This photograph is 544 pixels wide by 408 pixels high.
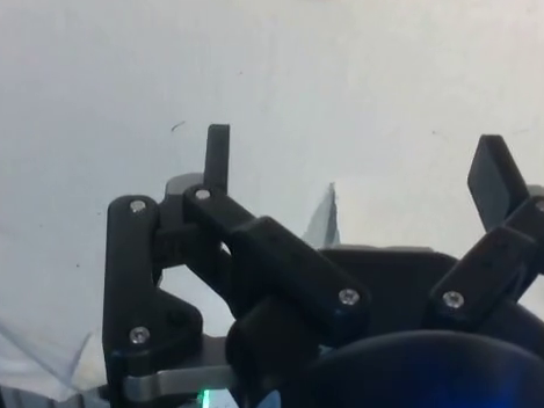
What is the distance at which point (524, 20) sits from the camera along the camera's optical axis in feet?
1.804

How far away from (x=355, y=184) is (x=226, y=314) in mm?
226

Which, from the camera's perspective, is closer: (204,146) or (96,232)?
(204,146)

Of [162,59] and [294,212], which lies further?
[294,212]

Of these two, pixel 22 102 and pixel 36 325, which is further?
pixel 36 325

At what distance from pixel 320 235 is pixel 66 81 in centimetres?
27.6

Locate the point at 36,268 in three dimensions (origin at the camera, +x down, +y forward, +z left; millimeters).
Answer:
(68, 746, 250)

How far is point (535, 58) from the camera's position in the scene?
1.868 ft

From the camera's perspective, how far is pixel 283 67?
23.00 inches

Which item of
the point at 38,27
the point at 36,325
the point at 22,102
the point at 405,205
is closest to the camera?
the point at 38,27

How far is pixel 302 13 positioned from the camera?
0.554 meters

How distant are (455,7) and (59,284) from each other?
48.6 cm

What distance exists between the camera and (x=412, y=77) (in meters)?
0.584

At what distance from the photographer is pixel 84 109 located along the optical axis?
61.9 centimetres

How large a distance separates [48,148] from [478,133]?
383mm

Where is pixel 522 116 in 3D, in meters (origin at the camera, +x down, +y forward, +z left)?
(-0.073, 0.602, -0.210)

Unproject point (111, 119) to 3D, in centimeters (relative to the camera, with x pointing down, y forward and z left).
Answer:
(-7.4, 62.4, 14.0)

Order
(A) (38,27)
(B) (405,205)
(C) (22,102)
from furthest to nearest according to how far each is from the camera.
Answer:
(B) (405,205), (C) (22,102), (A) (38,27)

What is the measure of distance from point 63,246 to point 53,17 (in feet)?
0.820

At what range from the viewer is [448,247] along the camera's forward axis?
0.700m

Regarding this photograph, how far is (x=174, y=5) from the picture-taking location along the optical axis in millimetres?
555

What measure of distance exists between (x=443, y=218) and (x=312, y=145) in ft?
0.495

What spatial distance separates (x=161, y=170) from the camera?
25.86 inches
